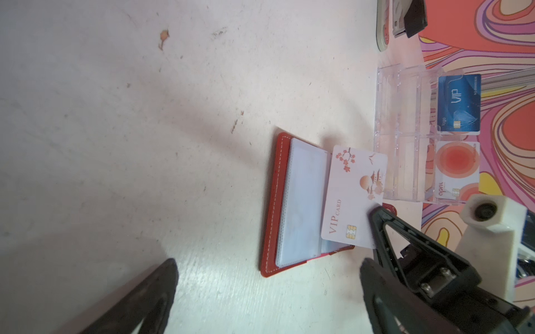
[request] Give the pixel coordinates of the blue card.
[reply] x=460, y=101
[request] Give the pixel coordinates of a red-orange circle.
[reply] x=457, y=169
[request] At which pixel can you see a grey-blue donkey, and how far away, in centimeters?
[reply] This photo doesn't show any grey-blue donkey.
